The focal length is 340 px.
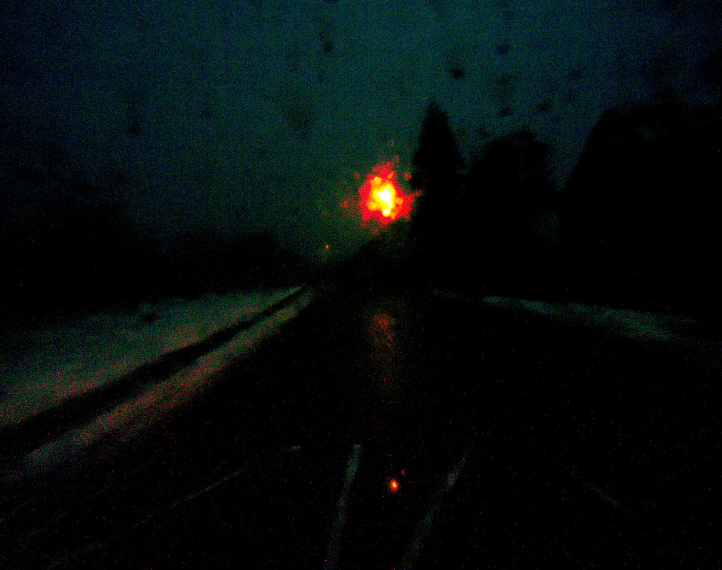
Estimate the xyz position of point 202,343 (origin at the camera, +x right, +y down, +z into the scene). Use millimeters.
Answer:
(-3620, 1303, 7737)

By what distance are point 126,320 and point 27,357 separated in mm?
10223

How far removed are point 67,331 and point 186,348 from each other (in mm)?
13026

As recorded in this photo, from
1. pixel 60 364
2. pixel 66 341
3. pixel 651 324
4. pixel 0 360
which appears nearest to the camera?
pixel 60 364

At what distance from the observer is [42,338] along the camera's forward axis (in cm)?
1372

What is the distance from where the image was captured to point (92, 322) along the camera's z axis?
1969 centimetres

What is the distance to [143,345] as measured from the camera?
739 centimetres

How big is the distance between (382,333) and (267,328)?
123 inches

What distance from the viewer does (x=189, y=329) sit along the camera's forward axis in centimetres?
931

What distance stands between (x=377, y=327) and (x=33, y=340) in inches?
544

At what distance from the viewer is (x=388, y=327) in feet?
32.6

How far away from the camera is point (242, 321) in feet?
35.7

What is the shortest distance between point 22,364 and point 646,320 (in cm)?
1426

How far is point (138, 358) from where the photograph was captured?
6168 mm

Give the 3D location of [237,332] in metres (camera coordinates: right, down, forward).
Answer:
(-3.39, 1.26, 9.31)

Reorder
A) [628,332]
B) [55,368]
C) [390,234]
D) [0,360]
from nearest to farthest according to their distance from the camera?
[55,368]
[628,332]
[0,360]
[390,234]

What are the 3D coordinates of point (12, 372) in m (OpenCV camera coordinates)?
(-6.71, 1.66, 6.51)

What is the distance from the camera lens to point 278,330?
9.16 metres

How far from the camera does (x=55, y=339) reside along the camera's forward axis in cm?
1265

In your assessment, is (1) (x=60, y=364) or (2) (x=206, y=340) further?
(2) (x=206, y=340)

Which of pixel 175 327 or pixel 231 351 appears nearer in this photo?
pixel 231 351

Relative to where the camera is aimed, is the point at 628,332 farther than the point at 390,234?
No

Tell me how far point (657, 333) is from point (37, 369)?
11871mm
